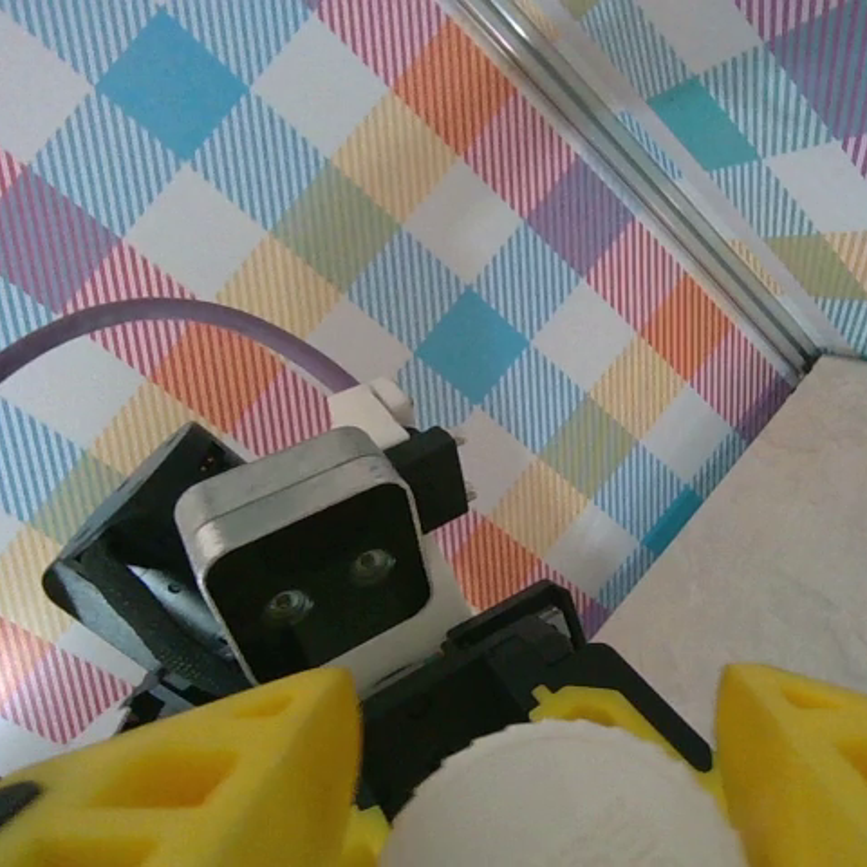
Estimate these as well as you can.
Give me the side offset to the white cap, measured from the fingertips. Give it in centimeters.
0.1 centimetres to the right to line up with the white cap.
